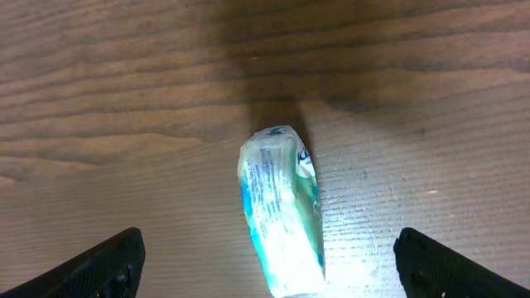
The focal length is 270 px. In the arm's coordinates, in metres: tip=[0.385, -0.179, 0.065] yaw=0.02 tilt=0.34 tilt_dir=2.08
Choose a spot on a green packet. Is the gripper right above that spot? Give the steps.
Green packet: pixel (275, 168)
Spot straight below the gripper: (274, 217)
Offset right in the image ≈ 0.000 m
Offset up in the image ≈ 0.022 m
Image right, in the arm's axes = (cos(yaw), sin(yaw)) = (cos(0.02), sin(0.02)) = (1.000, 0.020)
Image up, in the arm's axes = (-sin(yaw), cos(yaw)) = (-0.020, 1.000)
Move = offset right × image right + offset up × image up = 0.000 × (1.000, 0.020) + 0.022 × (-0.020, 1.000) = (0.000, 0.022) m
Goal = tip + move = (0.385, -0.179) + (0.000, 0.022) = (0.385, -0.157) m
Distance to move = √(0.000² + 0.022²) = 0.022 m
Lined up (within 0.02 m)? 0.022 ≥ 0.02, so no
